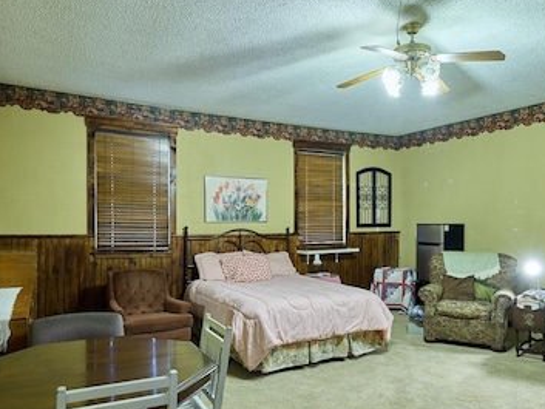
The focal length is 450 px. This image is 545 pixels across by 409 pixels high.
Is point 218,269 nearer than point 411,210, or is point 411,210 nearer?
point 218,269

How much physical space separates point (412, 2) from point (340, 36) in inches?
25.5

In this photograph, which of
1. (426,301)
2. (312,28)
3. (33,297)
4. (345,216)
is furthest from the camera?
(345,216)

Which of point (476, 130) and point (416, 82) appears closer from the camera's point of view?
point (416, 82)

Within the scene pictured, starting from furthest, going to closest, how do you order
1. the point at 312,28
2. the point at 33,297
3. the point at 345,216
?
the point at 345,216 > the point at 33,297 > the point at 312,28

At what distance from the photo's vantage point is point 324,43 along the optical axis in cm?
353

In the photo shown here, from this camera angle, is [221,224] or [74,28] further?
[221,224]

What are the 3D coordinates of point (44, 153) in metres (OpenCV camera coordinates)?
(-2.42, -0.53, 5.00)

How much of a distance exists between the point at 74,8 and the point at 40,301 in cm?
317

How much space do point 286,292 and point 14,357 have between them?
2737 mm

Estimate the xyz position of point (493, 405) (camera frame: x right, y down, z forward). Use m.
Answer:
(1.66, 1.51, 3.19)

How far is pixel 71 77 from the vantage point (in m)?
4.54

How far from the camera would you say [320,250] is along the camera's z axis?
6.51m

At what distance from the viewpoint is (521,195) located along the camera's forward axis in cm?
540

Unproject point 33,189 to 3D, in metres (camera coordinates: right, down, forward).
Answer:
(-2.51, -0.15, 4.92)

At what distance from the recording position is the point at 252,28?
10.7ft

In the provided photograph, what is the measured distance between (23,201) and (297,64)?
10.4 feet

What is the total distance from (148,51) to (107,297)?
276 cm

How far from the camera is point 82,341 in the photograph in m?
2.59

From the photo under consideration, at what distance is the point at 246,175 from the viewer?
609 cm

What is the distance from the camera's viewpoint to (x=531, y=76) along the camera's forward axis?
4220mm

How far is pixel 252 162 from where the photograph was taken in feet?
20.1

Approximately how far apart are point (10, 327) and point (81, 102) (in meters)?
3.05
